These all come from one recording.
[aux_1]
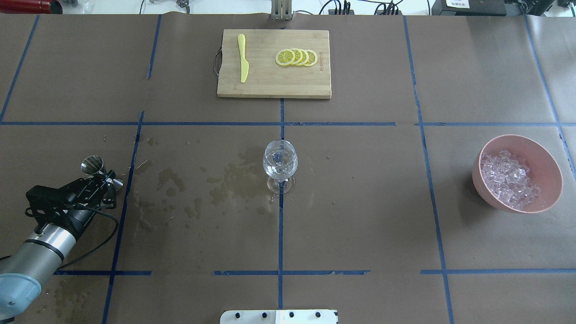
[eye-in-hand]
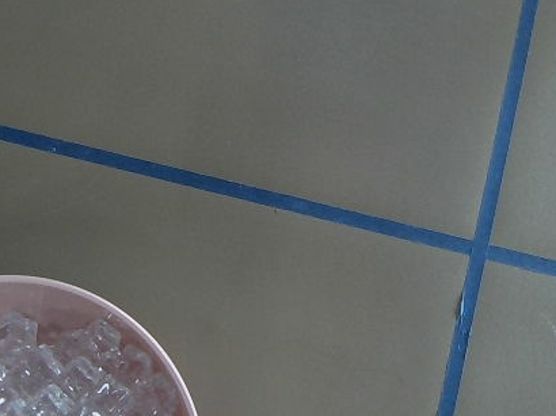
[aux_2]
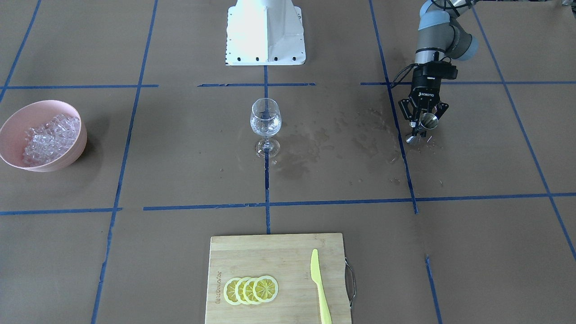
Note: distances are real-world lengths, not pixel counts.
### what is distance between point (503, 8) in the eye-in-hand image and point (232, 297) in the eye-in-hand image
10.6 inches.

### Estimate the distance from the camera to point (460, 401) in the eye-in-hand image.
15.7 inches.

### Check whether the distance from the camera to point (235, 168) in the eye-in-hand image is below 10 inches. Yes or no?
No.

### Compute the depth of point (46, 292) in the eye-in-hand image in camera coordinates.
12.8 inches.

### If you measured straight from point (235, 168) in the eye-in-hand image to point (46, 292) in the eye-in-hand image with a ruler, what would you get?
5.8 inches.

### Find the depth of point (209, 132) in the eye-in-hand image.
16.5 inches.

